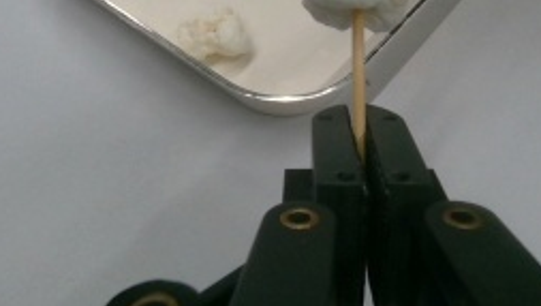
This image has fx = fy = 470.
the tray at (281,97) camera distance (cm): 14.4
depth reading for pixel (323,180) (cm): 7.7
d(pixel (351,272), the tray at (281,97)) (cm): 7.7
viewer distance to pixel (435,11) (cm): 18.9
nearer to lens (pixel (240,259) / pixel (415,9)): pixel (240,259)
depth reading for pixel (490,116) (cm): 16.1
